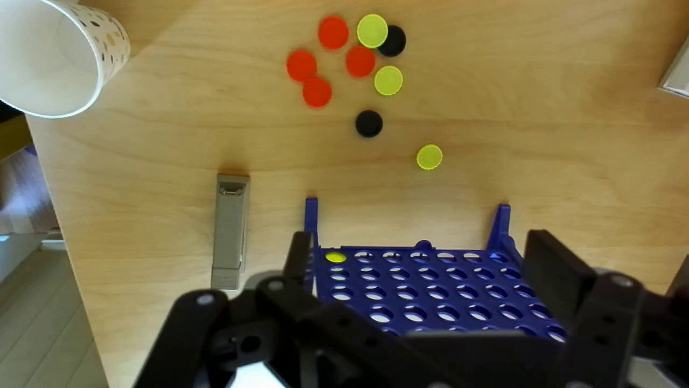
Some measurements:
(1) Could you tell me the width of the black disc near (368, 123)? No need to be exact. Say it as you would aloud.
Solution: thirty millimetres
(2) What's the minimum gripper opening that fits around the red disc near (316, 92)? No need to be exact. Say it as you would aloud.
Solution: thirty-one millimetres
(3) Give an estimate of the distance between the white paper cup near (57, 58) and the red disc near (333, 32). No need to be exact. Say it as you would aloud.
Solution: two hundred seventy-three millimetres
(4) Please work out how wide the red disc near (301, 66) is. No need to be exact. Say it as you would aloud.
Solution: thirty-two millimetres
